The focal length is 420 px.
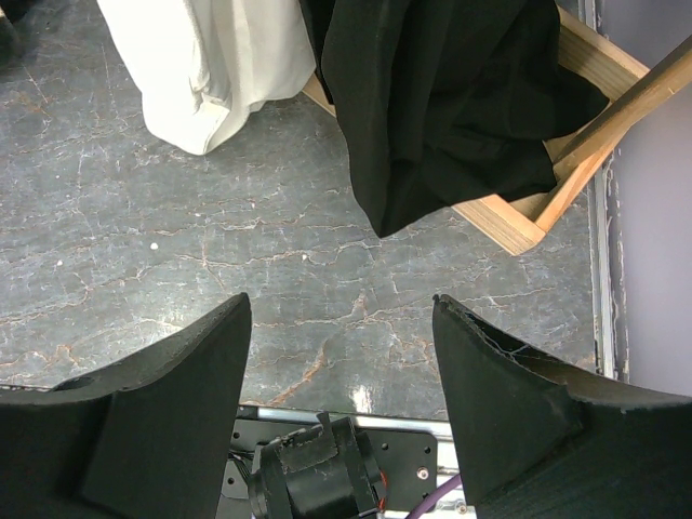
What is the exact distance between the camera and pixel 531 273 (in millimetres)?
445

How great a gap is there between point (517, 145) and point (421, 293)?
7.36 inches

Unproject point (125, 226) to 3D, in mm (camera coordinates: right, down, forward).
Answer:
(-233, -36, 445)

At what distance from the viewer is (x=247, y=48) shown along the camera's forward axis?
0.33 meters

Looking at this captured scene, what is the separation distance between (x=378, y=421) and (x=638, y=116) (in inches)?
13.46

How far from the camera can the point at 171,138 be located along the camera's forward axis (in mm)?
430

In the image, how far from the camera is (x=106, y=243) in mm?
441

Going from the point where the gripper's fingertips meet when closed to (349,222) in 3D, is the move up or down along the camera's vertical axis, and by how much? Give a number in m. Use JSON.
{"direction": "up", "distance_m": 0.058}

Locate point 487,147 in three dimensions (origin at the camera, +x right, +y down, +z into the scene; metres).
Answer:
(0.146, -0.117, 0.434)

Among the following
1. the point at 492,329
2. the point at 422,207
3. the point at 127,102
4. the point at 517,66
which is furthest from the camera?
the point at 127,102

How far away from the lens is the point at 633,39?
0.48 metres

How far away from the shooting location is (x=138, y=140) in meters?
0.47

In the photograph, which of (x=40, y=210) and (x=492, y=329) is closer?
(x=492, y=329)

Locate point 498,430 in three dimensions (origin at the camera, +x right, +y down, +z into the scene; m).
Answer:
(0.032, 0.035, 0.087)

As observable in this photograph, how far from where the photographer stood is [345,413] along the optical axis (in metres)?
0.41

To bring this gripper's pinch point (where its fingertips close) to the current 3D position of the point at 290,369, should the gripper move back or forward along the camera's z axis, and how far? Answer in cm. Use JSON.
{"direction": "forward", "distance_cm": 26.9}

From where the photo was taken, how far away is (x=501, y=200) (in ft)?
1.33

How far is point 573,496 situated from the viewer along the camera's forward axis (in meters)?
0.07

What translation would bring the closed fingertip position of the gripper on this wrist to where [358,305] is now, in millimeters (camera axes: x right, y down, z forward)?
(15, 29, 284)

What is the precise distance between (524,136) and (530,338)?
209 millimetres

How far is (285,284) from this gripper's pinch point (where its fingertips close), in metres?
0.29

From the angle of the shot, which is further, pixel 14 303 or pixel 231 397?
pixel 14 303

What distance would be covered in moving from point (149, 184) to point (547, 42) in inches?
17.79

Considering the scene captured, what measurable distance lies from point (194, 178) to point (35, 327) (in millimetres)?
218

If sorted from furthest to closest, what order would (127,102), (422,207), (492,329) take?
(127,102), (422,207), (492,329)

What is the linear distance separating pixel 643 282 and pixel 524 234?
15.9 cm

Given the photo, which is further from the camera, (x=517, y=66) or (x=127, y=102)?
(x=127, y=102)
